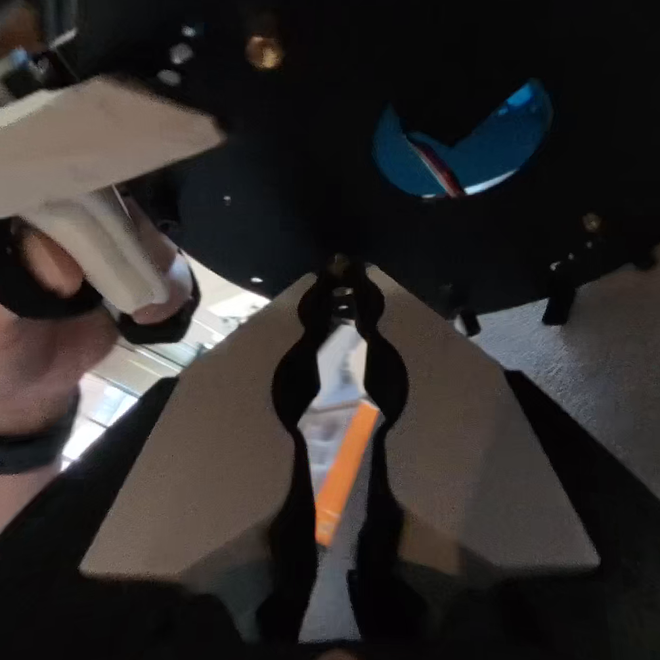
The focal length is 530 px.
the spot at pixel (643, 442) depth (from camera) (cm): 12.3
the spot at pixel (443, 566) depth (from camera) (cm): 6.7
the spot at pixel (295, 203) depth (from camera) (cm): 13.5
